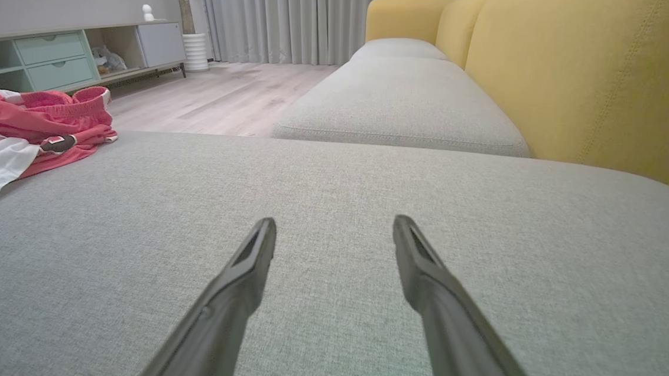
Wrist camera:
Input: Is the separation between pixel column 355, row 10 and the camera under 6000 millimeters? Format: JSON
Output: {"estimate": true}
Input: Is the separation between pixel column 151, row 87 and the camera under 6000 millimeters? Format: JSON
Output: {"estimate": true}
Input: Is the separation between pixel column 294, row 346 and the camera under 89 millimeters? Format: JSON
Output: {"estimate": false}
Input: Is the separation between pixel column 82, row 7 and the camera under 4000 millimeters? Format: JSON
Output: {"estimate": true}
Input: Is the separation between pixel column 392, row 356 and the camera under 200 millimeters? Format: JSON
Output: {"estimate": true}
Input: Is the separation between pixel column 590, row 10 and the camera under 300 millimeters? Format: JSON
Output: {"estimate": false}
